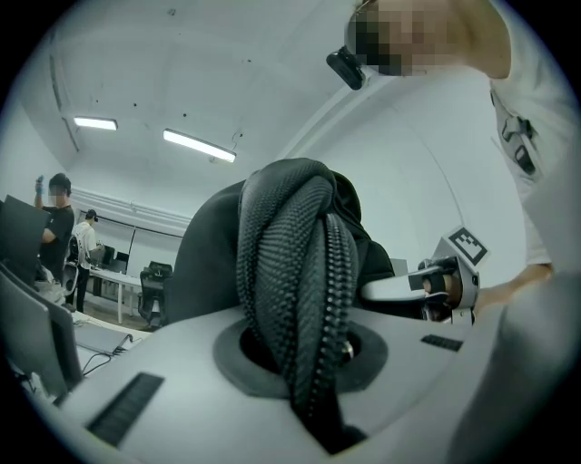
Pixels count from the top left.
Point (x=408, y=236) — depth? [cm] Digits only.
80.1
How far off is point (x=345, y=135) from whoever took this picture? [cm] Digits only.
149.8
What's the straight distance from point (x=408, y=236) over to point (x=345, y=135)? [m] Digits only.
1.460
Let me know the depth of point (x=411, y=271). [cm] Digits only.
73.1
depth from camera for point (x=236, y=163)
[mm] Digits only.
2506
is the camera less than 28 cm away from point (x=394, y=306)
yes
